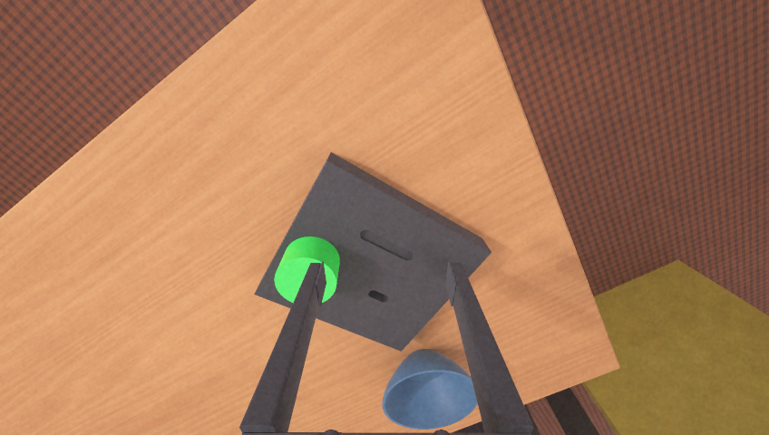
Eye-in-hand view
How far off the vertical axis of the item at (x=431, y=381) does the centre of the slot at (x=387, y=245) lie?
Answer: 19 centimeters
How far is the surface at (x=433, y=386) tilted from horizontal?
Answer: 52 deg
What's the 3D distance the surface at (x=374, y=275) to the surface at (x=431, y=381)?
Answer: 19 centimeters
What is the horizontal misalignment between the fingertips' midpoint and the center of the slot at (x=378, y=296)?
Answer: 8 centimeters
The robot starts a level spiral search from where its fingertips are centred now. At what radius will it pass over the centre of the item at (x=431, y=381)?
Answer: 22 centimeters
